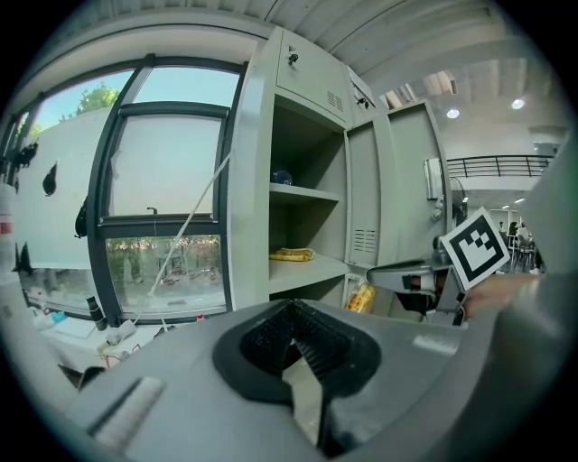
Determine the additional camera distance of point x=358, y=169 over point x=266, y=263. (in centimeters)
9.3 cm behind.
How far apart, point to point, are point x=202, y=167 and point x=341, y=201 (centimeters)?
Straight line: 87.8 cm.
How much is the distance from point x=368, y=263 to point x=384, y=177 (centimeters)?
It's about 22.3 cm.
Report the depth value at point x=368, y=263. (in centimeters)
Depth: 33.0 cm.
